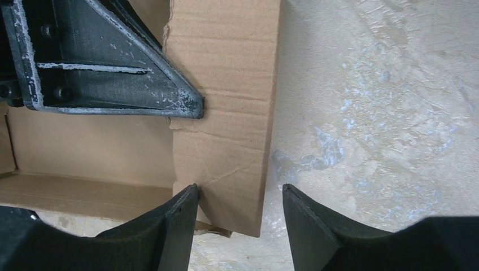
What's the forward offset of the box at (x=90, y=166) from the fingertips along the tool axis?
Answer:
~6.1 centimeters.
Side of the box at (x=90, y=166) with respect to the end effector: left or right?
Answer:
Left.
